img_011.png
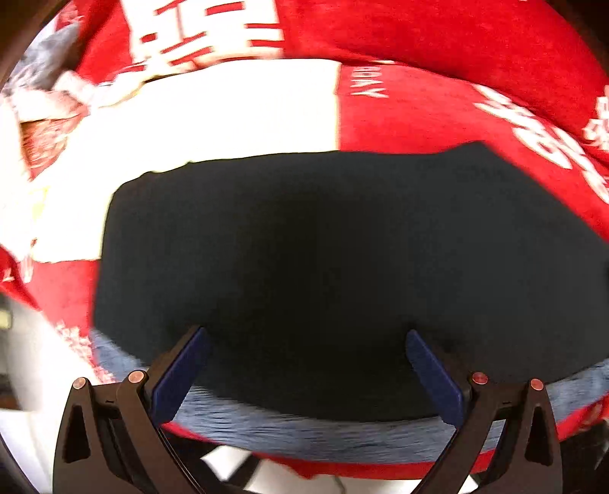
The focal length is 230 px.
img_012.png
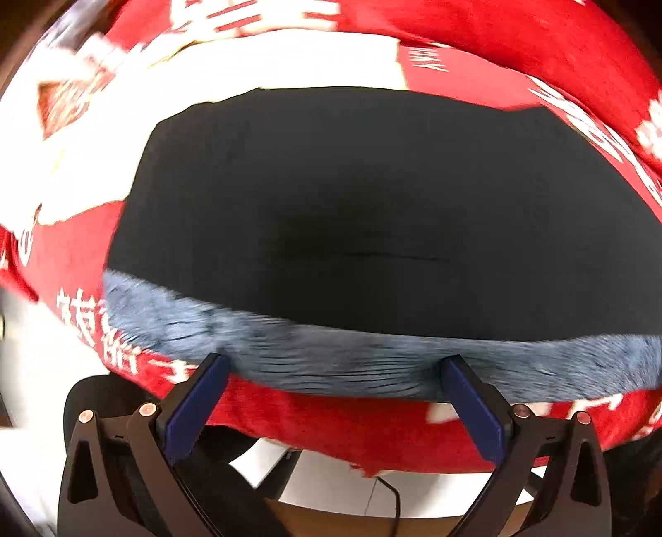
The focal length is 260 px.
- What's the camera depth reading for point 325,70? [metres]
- about 0.200 m
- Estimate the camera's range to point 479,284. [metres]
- about 0.106 m
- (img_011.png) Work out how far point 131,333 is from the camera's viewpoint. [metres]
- about 0.131 m
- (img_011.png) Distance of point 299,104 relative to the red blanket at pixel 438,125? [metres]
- about 0.149 m
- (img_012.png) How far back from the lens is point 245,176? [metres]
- about 0.129 m
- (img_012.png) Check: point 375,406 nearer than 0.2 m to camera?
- yes
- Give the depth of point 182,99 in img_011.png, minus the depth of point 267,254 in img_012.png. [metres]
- 0.129 m
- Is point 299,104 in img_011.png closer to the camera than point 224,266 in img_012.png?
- no
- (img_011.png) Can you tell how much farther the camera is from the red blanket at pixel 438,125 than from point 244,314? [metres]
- about 0.060 m
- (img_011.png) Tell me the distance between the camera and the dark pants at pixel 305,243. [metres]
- about 0.127 m
